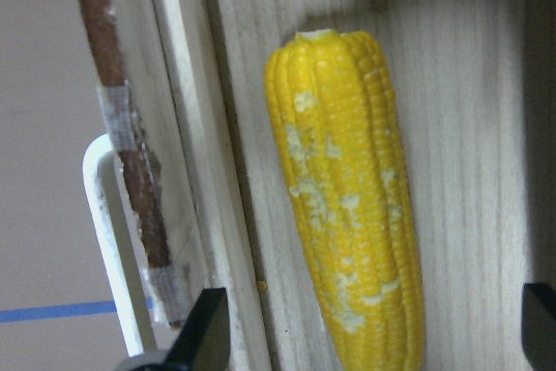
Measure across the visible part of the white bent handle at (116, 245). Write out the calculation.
Actual size ≈ 1.2 cm
Edge pixels: (101, 249), (130, 242)
Size in pixels = √((130 - 101)² + (249 - 242)²) = 30 px
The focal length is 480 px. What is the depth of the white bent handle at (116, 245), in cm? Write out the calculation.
Depth = focal length × actual size / size in pixels = 480 × 1.2 / 30 = 19.2 cm
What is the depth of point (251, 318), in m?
0.220
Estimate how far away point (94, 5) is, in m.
0.138
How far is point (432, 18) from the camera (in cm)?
21.3
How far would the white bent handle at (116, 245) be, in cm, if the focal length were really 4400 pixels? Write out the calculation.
Depth = focal length × actual size / size in pixels = 4400 × 1.2 / 30 = 176.0 cm
